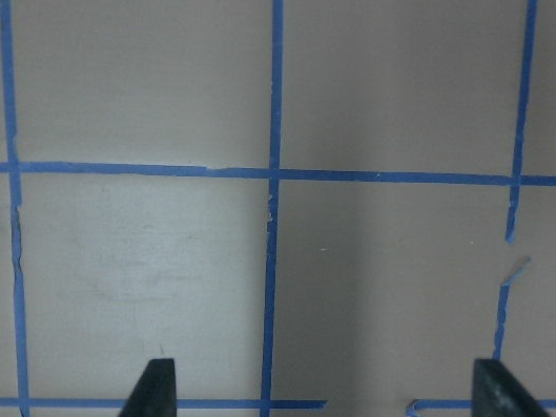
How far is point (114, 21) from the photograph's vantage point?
438 millimetres

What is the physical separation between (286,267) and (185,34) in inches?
9.50

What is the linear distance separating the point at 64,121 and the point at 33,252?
130 millimetres

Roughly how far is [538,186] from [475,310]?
0.465 feet

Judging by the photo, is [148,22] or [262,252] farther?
[262,252]

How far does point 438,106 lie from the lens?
18.44 inches

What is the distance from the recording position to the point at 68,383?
19.50 inches

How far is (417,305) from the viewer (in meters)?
0.502

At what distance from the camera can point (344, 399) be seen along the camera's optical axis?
515mm

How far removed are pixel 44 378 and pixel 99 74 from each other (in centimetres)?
30.5

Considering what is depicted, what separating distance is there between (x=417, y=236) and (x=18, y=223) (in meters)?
0.387

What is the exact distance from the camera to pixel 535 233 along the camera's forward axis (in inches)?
19.54

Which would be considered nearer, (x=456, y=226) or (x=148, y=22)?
(x=148, y=22)

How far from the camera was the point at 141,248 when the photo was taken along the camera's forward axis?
47.5 centimetres

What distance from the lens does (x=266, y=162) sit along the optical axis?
46.8cm

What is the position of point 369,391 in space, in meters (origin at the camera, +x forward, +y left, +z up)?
(0.515, -0.096, -0.192)

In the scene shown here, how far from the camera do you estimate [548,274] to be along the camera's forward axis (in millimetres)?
505

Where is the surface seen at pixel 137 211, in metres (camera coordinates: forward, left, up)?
(0.469, 0.135, -0.003)

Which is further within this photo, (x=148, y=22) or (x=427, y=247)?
(x=427, y=247)

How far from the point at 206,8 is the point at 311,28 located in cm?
9.8

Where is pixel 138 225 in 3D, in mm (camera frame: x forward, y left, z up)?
(471, 135, -16)
